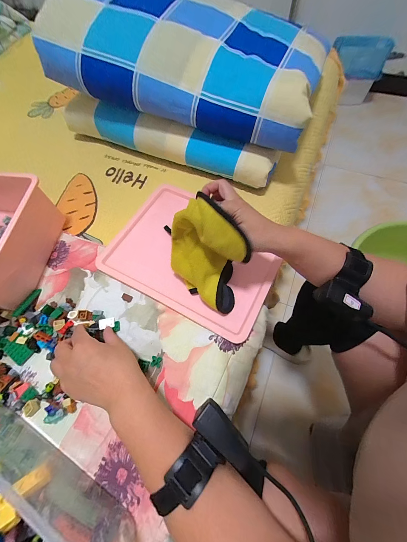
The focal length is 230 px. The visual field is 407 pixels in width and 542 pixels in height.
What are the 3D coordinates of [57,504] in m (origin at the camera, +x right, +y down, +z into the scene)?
(-0.171, 0.274, 0.272)

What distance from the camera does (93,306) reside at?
1.348 feet

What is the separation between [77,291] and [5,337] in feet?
0.450

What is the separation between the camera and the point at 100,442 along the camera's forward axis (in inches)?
12.63

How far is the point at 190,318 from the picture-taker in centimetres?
39.0

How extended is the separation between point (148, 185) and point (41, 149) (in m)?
0.332

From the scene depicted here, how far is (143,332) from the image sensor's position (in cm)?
38.2

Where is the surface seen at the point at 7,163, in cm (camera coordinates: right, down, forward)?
(-50.5, -27.8, 60.1)

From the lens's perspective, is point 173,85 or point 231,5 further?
point 231,5

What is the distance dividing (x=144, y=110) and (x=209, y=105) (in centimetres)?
15.3

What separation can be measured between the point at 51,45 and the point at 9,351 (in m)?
0.567

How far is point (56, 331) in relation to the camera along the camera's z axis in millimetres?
385

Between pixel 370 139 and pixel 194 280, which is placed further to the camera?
pixel 370 139

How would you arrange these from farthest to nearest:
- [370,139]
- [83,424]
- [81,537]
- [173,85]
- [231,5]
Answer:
[370,139] → [231,5] → [173,85] → [83,424] → [81,537]

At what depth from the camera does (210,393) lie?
0.343m

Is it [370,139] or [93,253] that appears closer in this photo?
[93,253]

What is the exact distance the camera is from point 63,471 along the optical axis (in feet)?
0.966

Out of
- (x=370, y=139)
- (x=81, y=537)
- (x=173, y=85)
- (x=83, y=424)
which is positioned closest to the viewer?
(x=81, y=537)

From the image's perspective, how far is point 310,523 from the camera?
292mm

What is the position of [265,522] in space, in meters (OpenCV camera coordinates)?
(0.061, 0.248, 0.229)

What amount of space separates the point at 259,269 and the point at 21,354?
1.445ft

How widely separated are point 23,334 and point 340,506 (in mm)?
533

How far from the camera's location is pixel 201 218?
31.7 centimetres
